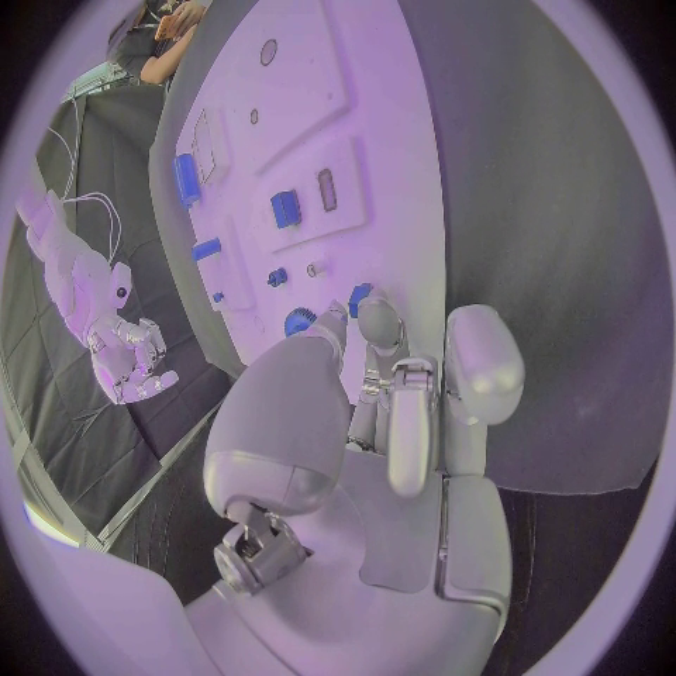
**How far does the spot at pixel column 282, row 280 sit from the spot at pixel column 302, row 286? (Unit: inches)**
1.0 inches

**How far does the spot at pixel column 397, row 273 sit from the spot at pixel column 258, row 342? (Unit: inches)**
10.2 inches

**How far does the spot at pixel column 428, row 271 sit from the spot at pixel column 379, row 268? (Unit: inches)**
1.5 inches

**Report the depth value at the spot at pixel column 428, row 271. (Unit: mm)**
119 millimetres

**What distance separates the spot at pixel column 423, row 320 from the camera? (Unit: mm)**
138 millimetres

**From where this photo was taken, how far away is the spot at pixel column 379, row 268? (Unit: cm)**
13.9 centimetres

